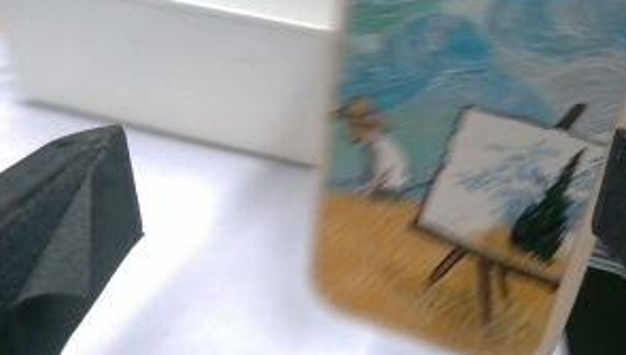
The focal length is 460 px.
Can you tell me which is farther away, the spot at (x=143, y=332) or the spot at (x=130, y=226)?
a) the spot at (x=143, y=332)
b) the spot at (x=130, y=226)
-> a) the spot at (x=143, y=332)
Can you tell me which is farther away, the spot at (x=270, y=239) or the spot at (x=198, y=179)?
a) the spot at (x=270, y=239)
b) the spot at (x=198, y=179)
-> b) the spot at (x=198, y=179)
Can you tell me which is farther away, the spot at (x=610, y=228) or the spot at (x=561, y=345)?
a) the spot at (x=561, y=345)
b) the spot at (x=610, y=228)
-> a) the spot at (x=561, y=345)
